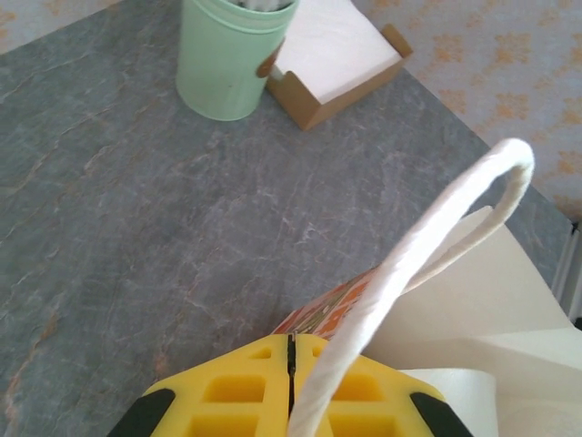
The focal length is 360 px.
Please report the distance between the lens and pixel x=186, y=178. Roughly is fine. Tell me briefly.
The picture puts pixel x=186, y=178 at a depth of 40 cm.
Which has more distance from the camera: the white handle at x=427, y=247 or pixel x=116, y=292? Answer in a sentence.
Comparing the white handle at x=427, y=247 and pixel x=116, y=292, the more distant object is pixel x=116, y=292.
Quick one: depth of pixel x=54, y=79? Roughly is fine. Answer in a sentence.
From where the picture was taken, pixel x=54, y=79 is about 39 cm away.
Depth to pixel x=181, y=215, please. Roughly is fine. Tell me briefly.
The picture puts pixel x=181, y=215 at a depth of 38 cm.
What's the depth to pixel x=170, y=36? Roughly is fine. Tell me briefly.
Pixel x=170, y=36 lies at roughly 46 cm from the camera.
